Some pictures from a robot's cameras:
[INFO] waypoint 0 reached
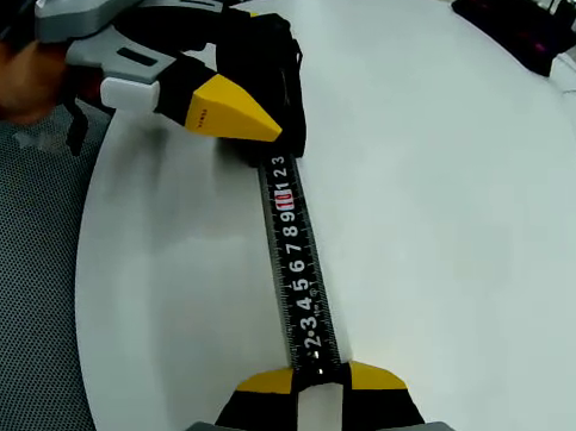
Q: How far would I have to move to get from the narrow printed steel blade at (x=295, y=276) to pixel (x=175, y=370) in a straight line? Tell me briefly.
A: Roughly 10.3 centimeters.
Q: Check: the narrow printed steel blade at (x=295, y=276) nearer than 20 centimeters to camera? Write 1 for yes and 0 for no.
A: 1
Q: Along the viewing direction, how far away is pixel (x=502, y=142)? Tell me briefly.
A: Maybe 15.6 centimeters.
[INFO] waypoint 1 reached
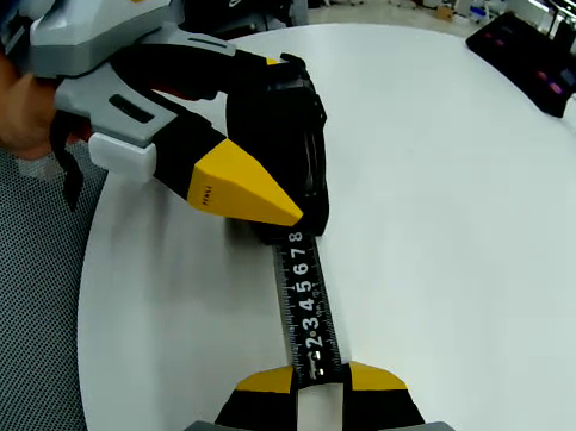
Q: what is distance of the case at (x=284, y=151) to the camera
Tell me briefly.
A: Around 11.7 centimeters.
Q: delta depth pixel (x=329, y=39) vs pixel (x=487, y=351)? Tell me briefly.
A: Around 21.1 centimeters, I think.
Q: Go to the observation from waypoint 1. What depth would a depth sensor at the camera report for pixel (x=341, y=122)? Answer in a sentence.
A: It's about 20.4 centimeters away.
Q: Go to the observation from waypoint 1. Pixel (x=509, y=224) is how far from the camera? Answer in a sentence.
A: That's 13.7 centimeters.
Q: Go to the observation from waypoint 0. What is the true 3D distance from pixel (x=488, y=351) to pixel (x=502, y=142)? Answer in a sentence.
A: It's about 17.5 centimeters.
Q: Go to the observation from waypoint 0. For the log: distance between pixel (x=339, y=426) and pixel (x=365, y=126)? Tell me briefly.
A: Best guess: 20.1 centimeters.
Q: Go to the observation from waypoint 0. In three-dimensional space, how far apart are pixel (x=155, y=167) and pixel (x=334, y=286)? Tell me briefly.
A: Approximately 17.3 centimeters.
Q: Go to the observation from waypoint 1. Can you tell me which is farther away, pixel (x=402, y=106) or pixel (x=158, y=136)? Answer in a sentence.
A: Pixel (x=402, y=106) is further.
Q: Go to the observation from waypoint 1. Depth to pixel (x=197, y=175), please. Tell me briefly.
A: Looks like 9.8 centimeters.
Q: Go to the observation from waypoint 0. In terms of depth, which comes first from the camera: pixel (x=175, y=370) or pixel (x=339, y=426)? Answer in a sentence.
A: Pretty sure it's pixel (x=339, y=426).
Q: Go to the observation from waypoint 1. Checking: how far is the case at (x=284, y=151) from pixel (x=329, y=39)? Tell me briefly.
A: About 31.3 centimeters, straight-line.
